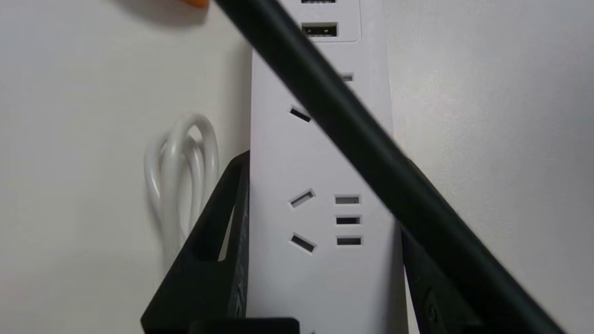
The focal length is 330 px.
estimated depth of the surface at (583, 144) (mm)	161
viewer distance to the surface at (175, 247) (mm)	166
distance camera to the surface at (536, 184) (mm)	159
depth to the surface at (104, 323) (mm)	162
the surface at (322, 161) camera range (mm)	155
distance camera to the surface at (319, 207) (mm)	151
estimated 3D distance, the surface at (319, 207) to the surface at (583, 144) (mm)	134
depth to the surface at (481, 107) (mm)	170
